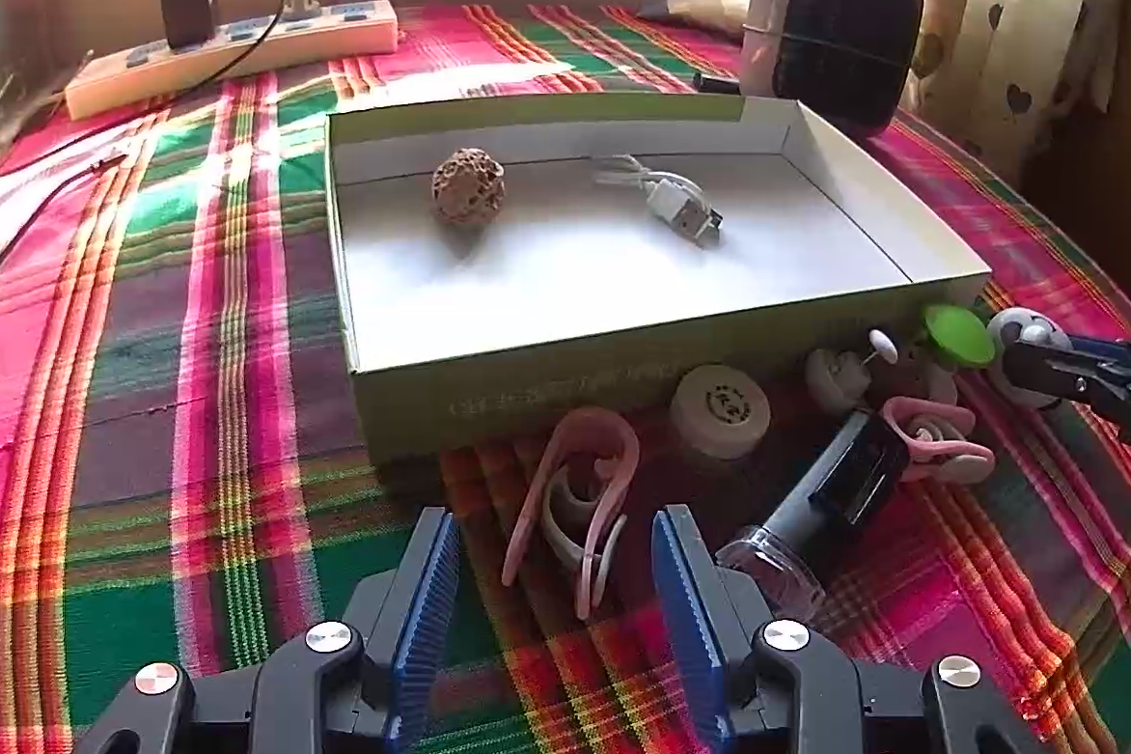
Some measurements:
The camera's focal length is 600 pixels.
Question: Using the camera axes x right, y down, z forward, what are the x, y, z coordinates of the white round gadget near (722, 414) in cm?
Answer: (4.4, 1.1, 15.1)

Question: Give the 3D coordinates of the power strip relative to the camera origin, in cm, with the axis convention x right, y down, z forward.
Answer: (-27.9, -20.8, 30.1)

